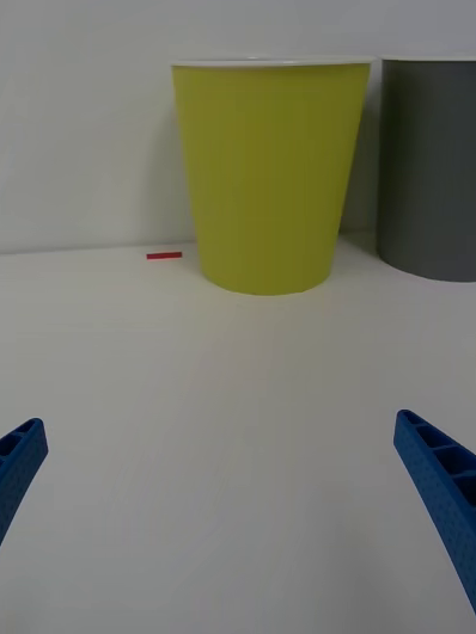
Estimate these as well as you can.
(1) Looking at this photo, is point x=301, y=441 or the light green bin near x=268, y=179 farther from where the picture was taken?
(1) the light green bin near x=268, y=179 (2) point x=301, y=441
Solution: 1
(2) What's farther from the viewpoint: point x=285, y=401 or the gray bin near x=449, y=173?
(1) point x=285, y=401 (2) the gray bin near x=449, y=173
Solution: 2
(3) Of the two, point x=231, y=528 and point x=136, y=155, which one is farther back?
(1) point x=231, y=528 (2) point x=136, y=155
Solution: 2
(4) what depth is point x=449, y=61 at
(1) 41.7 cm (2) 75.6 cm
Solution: 1
